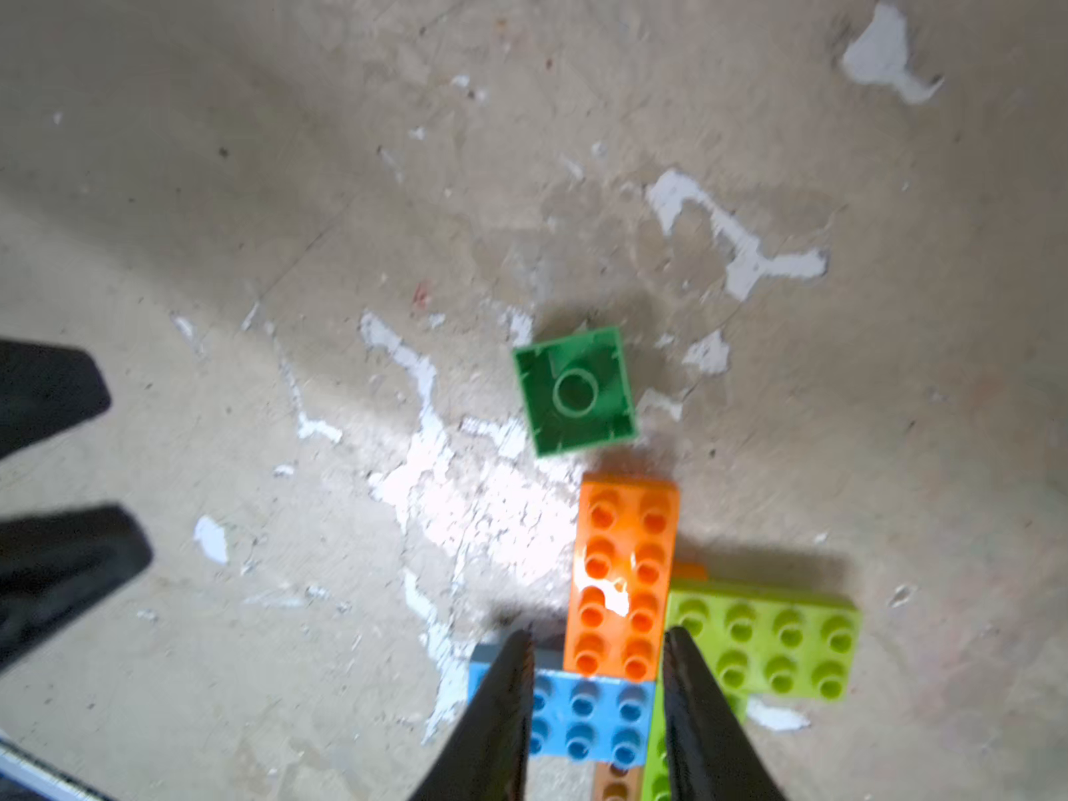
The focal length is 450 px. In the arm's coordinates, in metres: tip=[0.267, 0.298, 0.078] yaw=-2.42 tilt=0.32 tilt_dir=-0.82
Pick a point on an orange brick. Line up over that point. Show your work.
Orange brick: at (622, 555)
Where the gripper would land: (599, 550)
Gap right in the picture ≈ 0.007 m
Gap up in the picture ≈ -0.004 m
Picture right, in the arm's axes = (cos(yaw), sin(yaw)) = (cos(-2.42), sin(-2.42)) = (-0.751, -0.661)
Picture up, in the arm's axes = (-sin(yaw), cos(yaw)) = (0.661, -0.751)
Move = gap right · picture right + gap up · picture up = 0.007 · (-0.751, -0.661) + (-0.004) · (0.661, -0.751) = (-0.008, -0.002) m
Goal = tip + move = (0.267, 0.298) + (-0.008, -0.002) = (0.259, 0.296) m
Length of the move = √((-0.008)² + (-0.002)²) = 0.008 m
Lined up before moving (within 0.02 m)? 0.008 < 0.02, so yes
